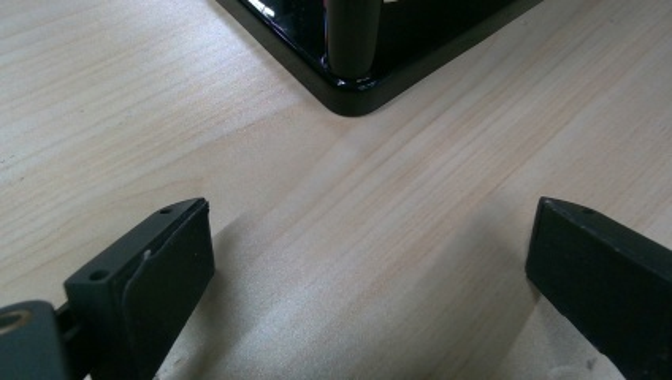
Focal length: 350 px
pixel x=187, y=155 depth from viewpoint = 4.6 in
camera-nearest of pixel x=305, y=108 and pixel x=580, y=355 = Pixel x=580, y=355
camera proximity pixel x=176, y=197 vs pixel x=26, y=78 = Pixel x=176, y=197
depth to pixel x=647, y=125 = 4.8 in
